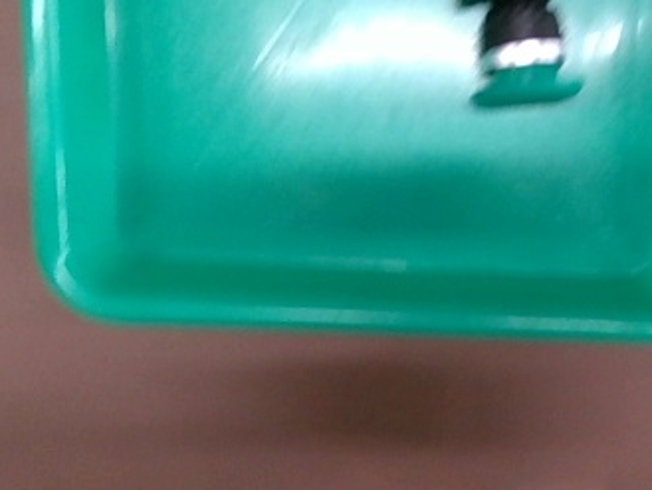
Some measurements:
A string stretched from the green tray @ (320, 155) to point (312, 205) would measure 1.9 centimetres.
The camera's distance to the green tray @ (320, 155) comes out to 29.9 centimetres.
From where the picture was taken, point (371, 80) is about 29.2 centimetres away.
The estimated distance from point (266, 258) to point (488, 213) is 8.8 centimetres.
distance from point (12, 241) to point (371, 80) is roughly 15.5 centimetres
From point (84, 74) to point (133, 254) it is 6.9 centimetres.
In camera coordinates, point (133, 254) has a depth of 31.1 centimetres.
